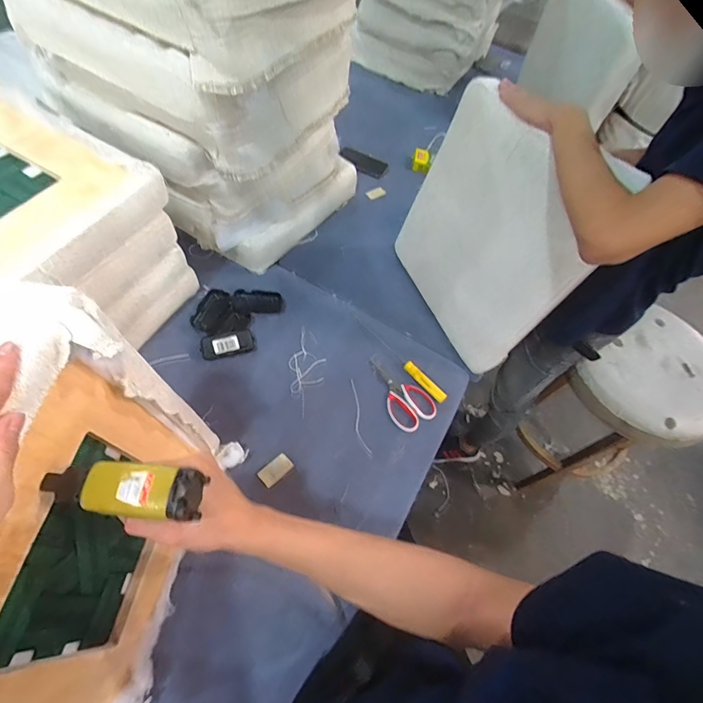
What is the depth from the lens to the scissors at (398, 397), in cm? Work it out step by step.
Edges: (369, 364), (436, 413)
True size across the view ≈ 18.4 cm
Size in the image = √((436 − 369)² + (413 − 364)²) = 83 px
Focal length ≈ 390 px
Depth = focal length × true size / size in the image = 390 × 18.4 / 83 = 86.5 cm
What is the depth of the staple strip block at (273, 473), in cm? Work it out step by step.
Edges: (261, 482), (289, 459)
True size across the view ≈ 7.0 cm
Size in the image = √((289 − 261)² + (482 − 459)²) = 36 px
Depth = focal length × true size / size in the image = 390 × 7.0 / 36 = 75.8 cm
